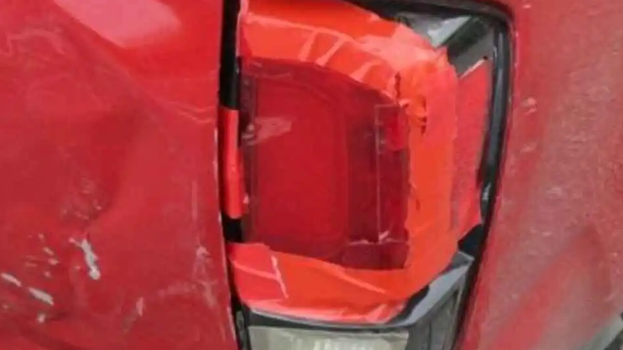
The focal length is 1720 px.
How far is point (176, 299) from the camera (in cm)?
163.8
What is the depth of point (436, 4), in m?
1.51
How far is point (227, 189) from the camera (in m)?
1.55
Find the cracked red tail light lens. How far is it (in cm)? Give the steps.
Pixel: (322, 167)
Edge pixels: (260, 59), (378, 267)
Span in the image = sqrt((378 - 260)^2 + (267 - 59)^2) = 239 px
Physical span: about 21.1 cm
Depth = focal length * physical span / span in the image = 1720 * 21.1 / 239 = 151.8 cm
